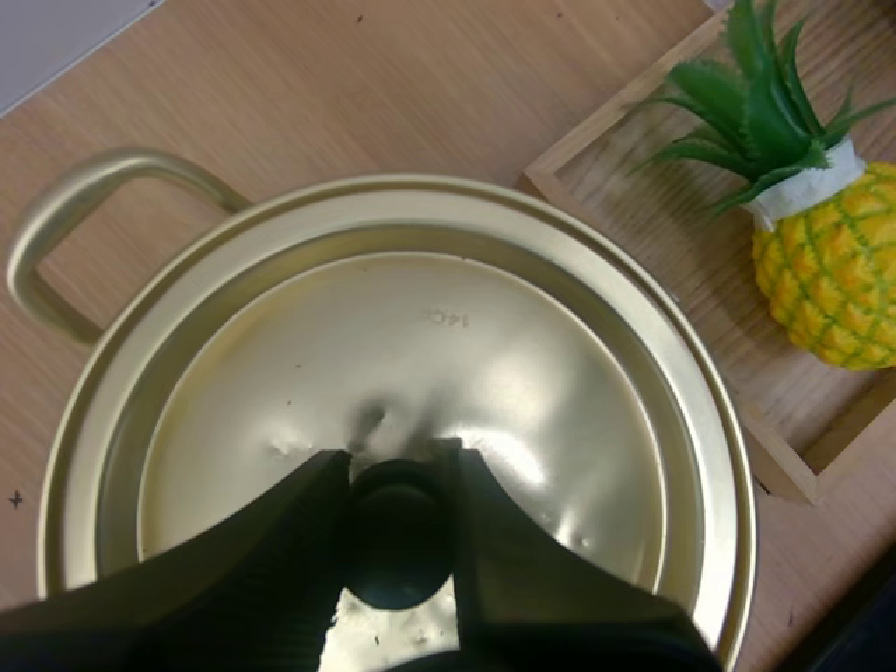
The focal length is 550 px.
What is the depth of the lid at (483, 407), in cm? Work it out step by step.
Physical size ≈ 16.2 cm
Opposite edges: (85, 370), (738, 432)
Size in the image = √((738 - 85)² + (432 - 370)²) = 656 px
Depth = focal length × physical size / size in the image = 550 × 16.2 / 656 = 13.6 cm
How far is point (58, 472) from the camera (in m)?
0.13
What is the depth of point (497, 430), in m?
0.14
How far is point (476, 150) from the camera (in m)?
0.22
